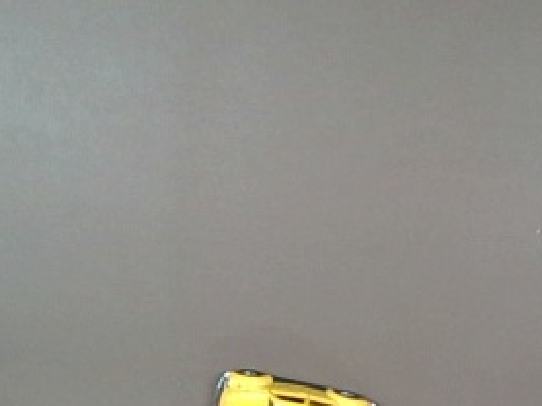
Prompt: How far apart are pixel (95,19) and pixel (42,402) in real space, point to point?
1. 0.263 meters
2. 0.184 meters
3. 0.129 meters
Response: 1

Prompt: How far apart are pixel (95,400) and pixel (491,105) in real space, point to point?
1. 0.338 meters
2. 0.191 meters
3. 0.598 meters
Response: 1

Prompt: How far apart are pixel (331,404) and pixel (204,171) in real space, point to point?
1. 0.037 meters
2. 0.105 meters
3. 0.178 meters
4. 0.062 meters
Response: 3

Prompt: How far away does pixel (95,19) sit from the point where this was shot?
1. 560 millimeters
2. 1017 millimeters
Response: 1

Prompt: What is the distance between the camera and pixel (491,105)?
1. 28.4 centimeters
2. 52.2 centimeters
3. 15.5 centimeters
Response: 2

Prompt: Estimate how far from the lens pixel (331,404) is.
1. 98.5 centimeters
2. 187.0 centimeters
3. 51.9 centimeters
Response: 3

